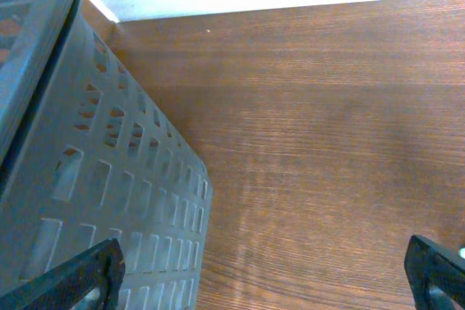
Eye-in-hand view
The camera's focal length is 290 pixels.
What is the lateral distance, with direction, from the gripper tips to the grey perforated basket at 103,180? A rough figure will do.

Left: 93 mm

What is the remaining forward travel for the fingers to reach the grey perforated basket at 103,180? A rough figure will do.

69 mm

